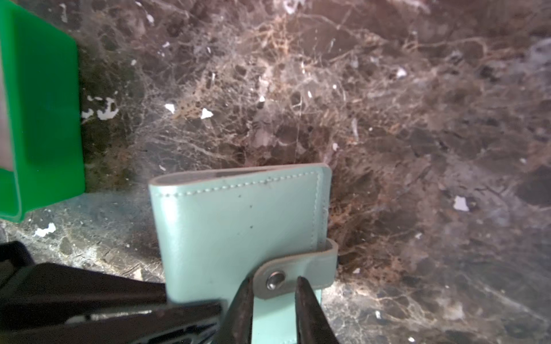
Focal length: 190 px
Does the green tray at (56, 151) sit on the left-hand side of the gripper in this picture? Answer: Yep
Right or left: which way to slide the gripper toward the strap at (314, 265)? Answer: Right
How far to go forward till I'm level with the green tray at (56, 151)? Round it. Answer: 7cm
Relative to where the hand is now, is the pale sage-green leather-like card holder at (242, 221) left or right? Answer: Left
